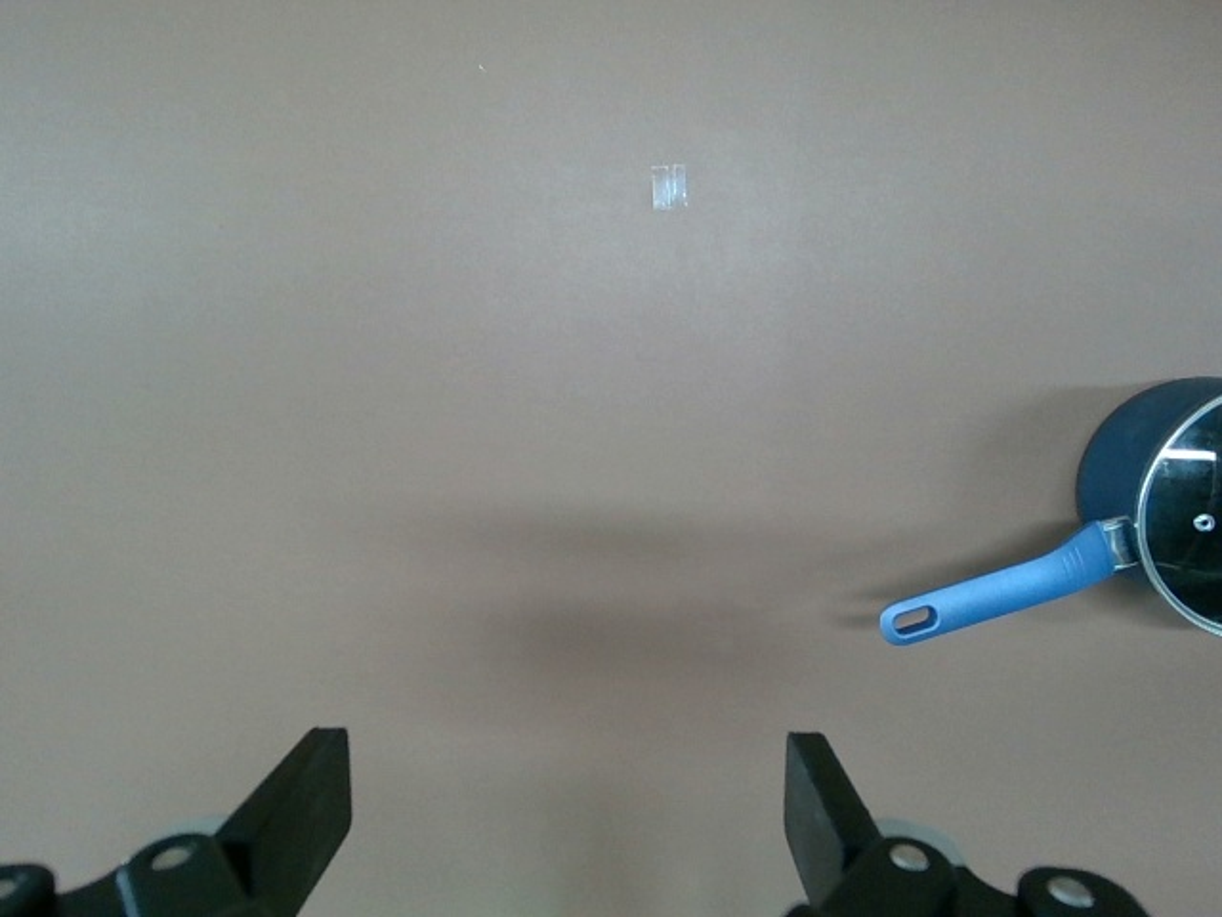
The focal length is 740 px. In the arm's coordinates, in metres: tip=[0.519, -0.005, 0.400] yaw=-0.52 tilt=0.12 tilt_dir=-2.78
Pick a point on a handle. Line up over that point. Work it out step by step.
Handle: pixel (995, 597)
Where the gripper would land: (644, 453)
Error right in the image ~ 0.223 m
Error up in the image ~ -0.076 m
Image right, in the arm's axes = (cos(yaw), sin(yaw)) = (cos(-0.52), sin(-0.52)) = (0.868, -0.497)
Image up, in the arm's axes = (-sin(yaw), cos(yaw)) = (0.497, 0.868)
Move = error right * image right + error up * image up = 0.223 * (0.868, -0.497) + (-0.076) * (0.497, 0.868) = (0.156, -0.177) m
Target = tip + move = (0.519, -0.005) + (0.156, -0.177) = (0.675, -0.182) m
Length of the move = sqrt(0.156**2 + (-0.177)**2) = 0.236 m
Already lined up (within 0.02 m)? 0.236 >= 0.02, so no
